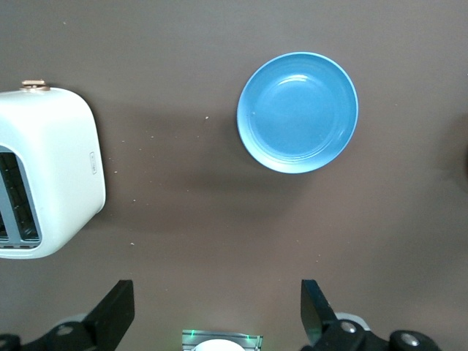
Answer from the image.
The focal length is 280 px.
How far forward of the tool tip is the round blue plate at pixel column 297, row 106, along the tool axis in m? No need to be exact. Leave out the unit. Answer: 0.33
Where's the toaster relative to you, gripper frame, all three ways in m? No need to be exact. Leave out the unit. Positive means right and down and forward. Answer: [-0.23, -0.03, 0.21]
In the gripper frame, how far must I translate up or down so I'm aligned with the round blue plate in m? No need to be exact. Leave out the unit. Use signs: + is down. Answer: -0.16
Which way, and how far, should the hand shift sideways to be centered on the round blue plate in m? No need to be exact. Leave out the unit. Positive means right. Answer: 0.11
